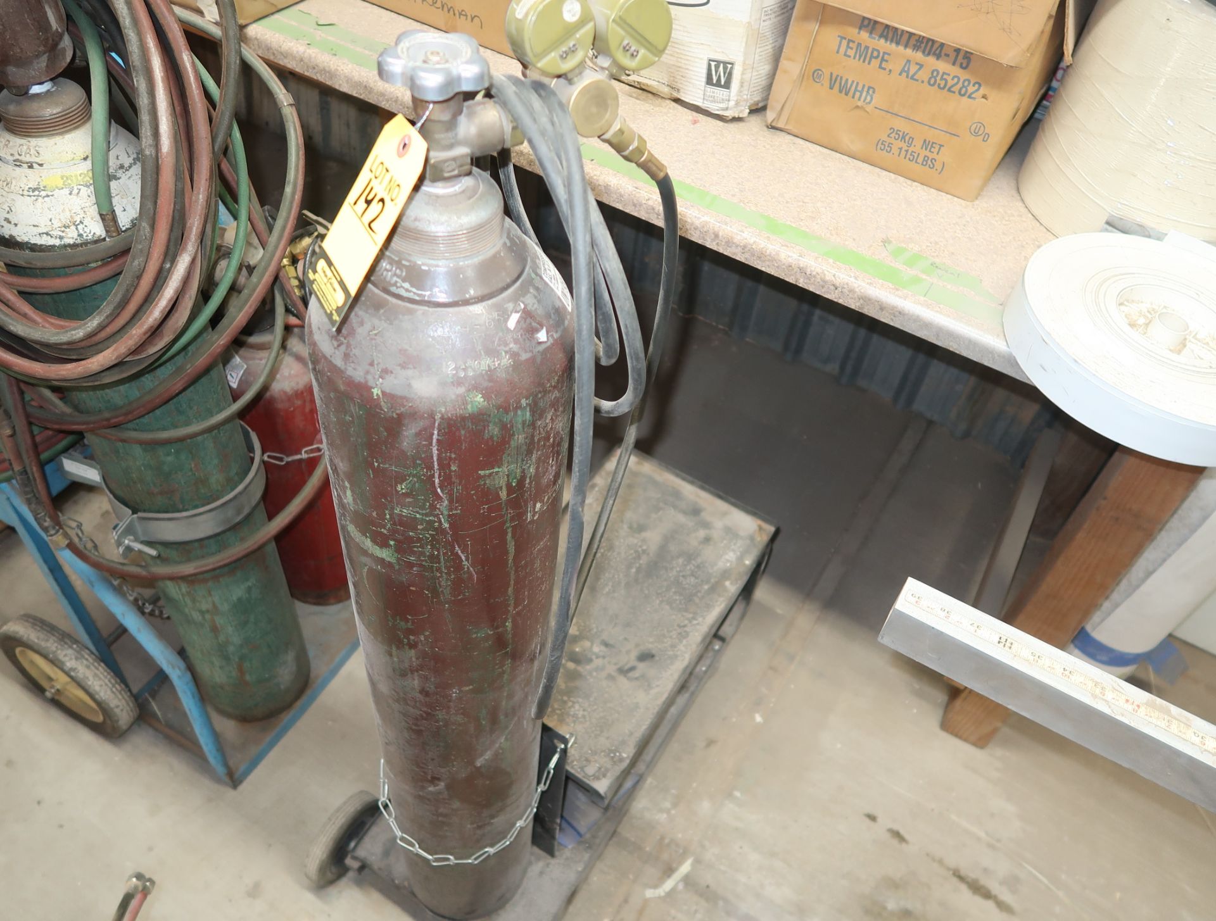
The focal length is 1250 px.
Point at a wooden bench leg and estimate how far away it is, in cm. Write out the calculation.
Pixel: (1082, 566)
Endpoints: (956, 734), (1163, 462)
Apparent size = √((1163 - 956)² + (734 - 462)²) = 342 px
True size ≈ 51.0 cm
Depth = focal length × true size / apparent size = 1250 × 51.0 / 342 = 186.4 cm
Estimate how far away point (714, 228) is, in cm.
179.4
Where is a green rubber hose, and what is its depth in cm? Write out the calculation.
Pixel: (240, 226)
Endpoints: (185, 347), (199, 62)
Apparent size = √((199 - 185)² + (347 - 62)²) = 285 px
True size ≈ 34.9 cm
Depth = focal length × true size / apparent size = 1250 × 34.9 / 285 = 153.1 cm
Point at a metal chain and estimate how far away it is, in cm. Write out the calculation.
Pixel: (486, 849)
Endpoints: (396, 842), (572, 742)
Apparent size = √((572 - 396)² + (842 - 742)²) = 202 px
True size ≈ 27.7 cm
Depth = focal length × true size / apparent size = 1250 × 27.7 / 202 = 171.4 cm
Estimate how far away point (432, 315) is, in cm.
112.5
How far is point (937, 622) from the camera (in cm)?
134.7
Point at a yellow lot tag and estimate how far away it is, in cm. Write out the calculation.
Pixel: (366, 218)
Endpoints: (325, 313), (412, 125)
Apparent size = √((412 - 325)² + (313 - 125)²) = 207 px
True size ≈ 17.8 cm
Depth = focal length × true size / apparent size = 1250 × 17.8 / 207 = 107.5 cm
